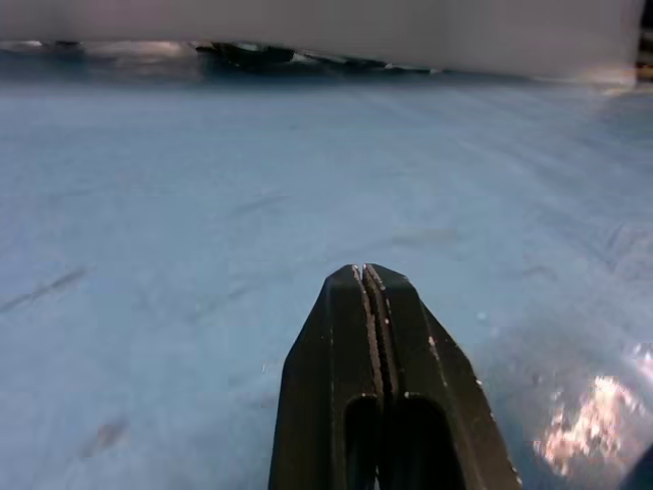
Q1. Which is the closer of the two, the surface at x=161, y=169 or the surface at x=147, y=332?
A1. surface at x=147, y=332

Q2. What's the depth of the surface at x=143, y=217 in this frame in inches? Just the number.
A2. 7.5

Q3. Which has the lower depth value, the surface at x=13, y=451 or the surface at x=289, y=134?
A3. surface at x=13, y=451

